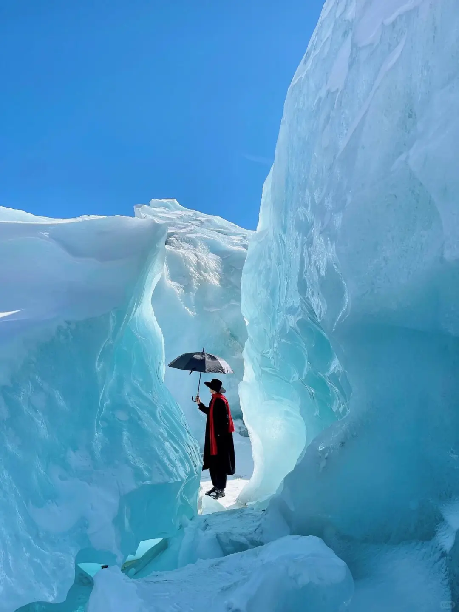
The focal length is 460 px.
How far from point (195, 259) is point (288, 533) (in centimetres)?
899

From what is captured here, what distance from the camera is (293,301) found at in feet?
13.8

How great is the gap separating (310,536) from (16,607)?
54.4 inches

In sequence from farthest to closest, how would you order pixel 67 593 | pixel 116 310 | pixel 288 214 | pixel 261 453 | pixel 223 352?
pixel 223 352, pixel 261 453, pixel 288 214, pixel 116 310, pixel 67 593

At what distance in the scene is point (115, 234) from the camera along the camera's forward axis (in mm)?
3512

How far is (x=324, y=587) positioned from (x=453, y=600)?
23.7 inches

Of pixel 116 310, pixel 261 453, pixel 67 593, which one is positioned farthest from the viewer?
pixel 261 453

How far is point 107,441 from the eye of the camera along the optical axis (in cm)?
299

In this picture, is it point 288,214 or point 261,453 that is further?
point 261,453

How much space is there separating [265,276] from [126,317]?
7.28ft

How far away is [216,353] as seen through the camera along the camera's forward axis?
10.4m

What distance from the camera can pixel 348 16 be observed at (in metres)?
3.02

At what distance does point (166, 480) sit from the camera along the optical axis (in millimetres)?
3094

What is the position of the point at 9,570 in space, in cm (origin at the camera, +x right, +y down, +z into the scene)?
(-102, 123, 215)

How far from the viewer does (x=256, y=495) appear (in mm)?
4965

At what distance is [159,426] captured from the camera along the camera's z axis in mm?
3479

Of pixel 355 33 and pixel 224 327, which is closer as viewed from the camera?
pixel 355 33

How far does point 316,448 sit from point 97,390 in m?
1.45

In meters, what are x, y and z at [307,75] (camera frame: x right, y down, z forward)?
(0.65, -1.92, 3.87)

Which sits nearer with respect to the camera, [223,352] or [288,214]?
[288,214]

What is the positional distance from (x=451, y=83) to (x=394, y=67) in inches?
17.1

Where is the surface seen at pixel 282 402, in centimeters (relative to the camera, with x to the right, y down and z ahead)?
(60, 108, 522)

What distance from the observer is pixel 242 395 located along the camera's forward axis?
19.8 ft
